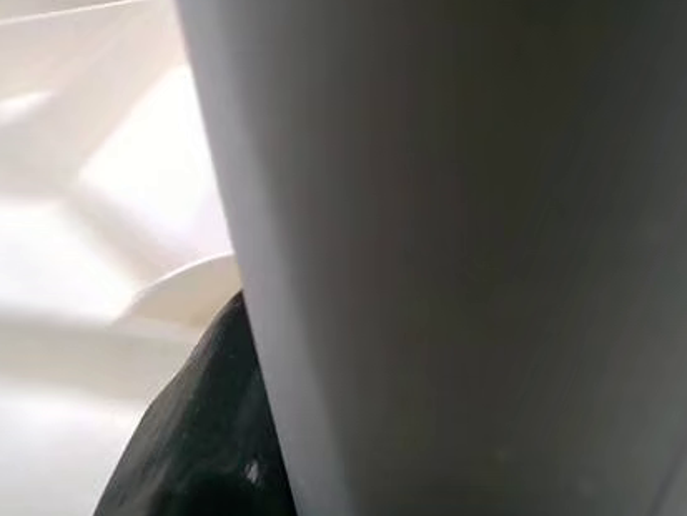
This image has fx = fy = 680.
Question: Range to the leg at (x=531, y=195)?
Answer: The leg at (x=531, y=195) is at a depth of 0.049 m.

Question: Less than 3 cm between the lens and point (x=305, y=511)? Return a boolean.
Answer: False

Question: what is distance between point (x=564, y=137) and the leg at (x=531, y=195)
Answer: Point (x=564, y=137) and the leg at (x=531, y=195) are 0.005 m apart.

